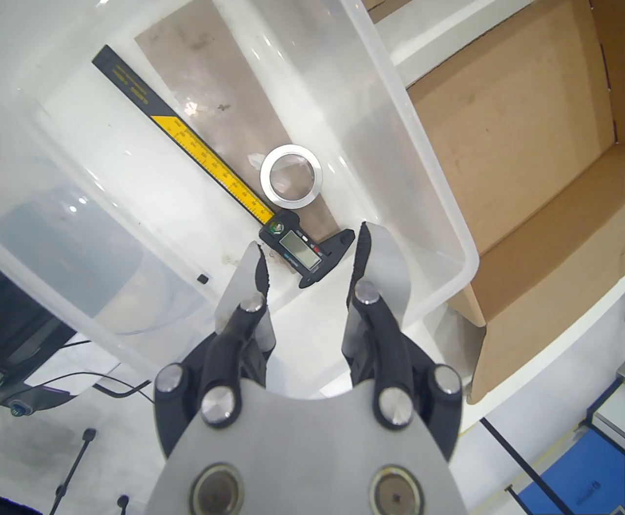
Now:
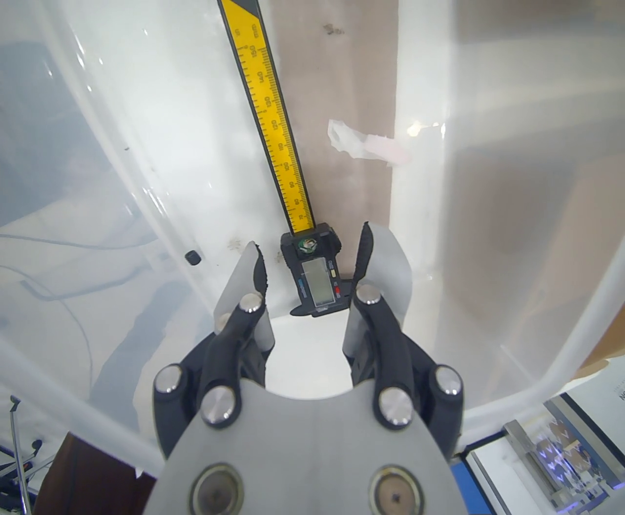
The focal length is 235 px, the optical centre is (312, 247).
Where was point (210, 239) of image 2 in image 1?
[210, 262]
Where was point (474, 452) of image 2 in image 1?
[598, 413]
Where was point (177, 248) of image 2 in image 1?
[191, 277]
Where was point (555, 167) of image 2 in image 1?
[367, 117]
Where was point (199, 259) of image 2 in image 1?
[207, 279]
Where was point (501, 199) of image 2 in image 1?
[369, 151]
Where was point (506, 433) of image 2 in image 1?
[622, 379]
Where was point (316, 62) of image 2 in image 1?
[223, 128]
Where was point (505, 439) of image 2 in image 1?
[623, 385]
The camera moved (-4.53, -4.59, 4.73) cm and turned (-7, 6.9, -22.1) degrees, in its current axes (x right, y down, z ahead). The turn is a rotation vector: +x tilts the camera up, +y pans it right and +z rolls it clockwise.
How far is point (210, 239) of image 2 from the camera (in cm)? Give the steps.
In image 1: (210, 262)
Lens distortion: small
With the camera's turn undone = (210, 262) rotated by (7, -6.9, 22.1) degrees = (181, 186)
Disparity in y = 186 - 239 = -53 px
Pixels from centre = 186 - 247 = -61 px
Depth = (focal length * move down - pixels from centre * move ahead) / disparity = (235 * (-4.59) - (-61) * 4.73) / (-53) = (-1078.65 - (-288.53)) / (-53) = -790.12 / (-53) = 14.9 cm
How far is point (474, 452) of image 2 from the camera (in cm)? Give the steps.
In image 1: (598, 413)
Lens distortion: too large to triangulate
Estimated depth ≈ 297.3 cm
